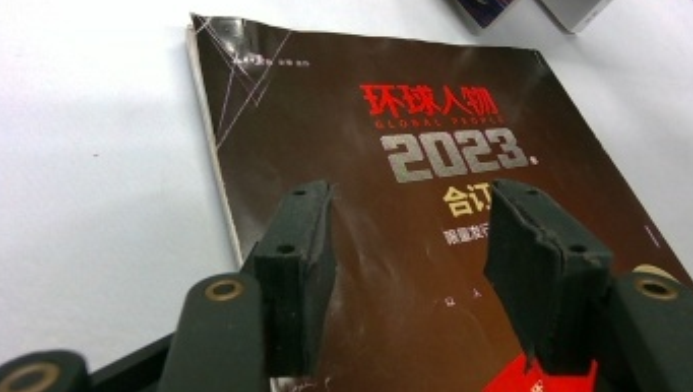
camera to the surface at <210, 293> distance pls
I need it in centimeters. 6.9 centimeters
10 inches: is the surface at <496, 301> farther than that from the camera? no
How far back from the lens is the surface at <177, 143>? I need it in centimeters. 15.4 centimeters
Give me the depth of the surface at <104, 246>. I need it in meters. 0.130 meters
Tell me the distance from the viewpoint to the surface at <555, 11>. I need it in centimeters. 30.5 centimeters
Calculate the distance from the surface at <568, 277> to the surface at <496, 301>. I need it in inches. 4.0 inches
